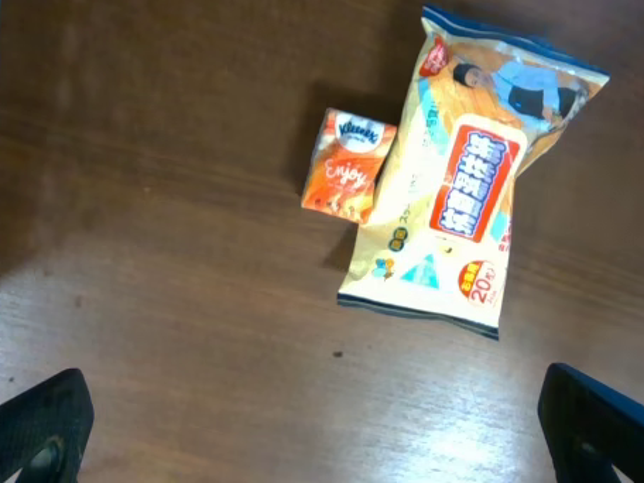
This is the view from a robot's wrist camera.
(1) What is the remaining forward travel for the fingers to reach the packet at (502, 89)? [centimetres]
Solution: 24.6 centimetres.
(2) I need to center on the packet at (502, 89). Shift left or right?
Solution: Right.
